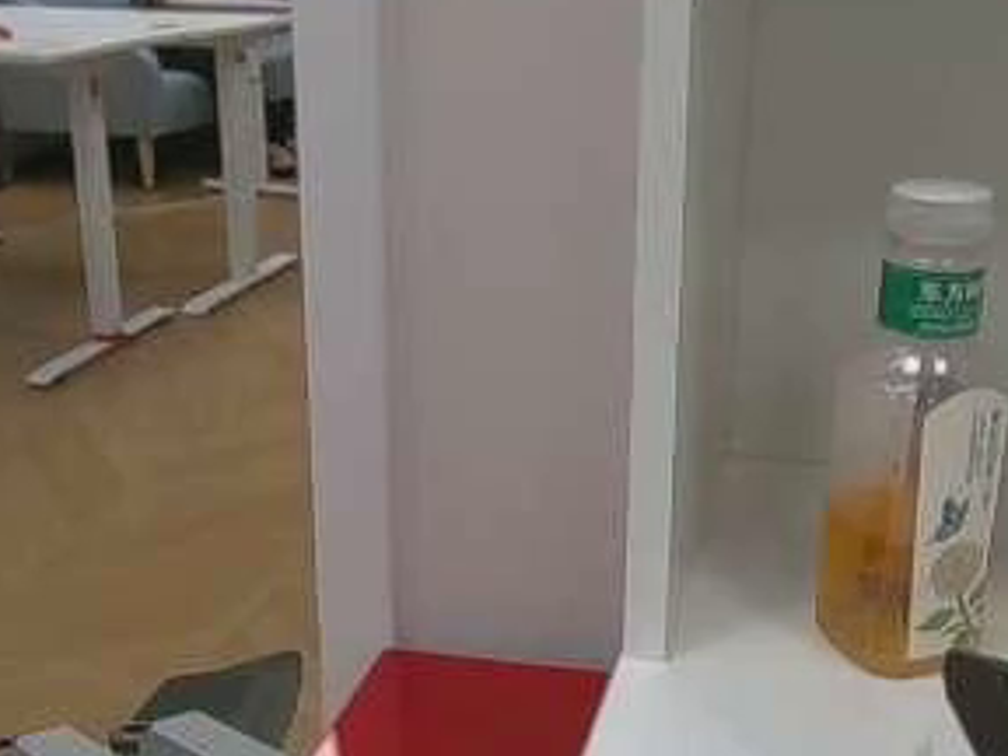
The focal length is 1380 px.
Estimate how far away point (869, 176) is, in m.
0.733
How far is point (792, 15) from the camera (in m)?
0.718
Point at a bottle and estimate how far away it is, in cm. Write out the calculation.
Location: (918, 428)
Endpoints: (891, 675), (947, 181)
Span in pixels = sqrt((947 - 891)^2 + (675 - 181)^2) = 497 px
Physical span: about 20.4 cm
Distance = focal length * physical span / span in pixels = 1380 * 20.4 / 497 = 56.6 cm
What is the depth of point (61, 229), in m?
4.359
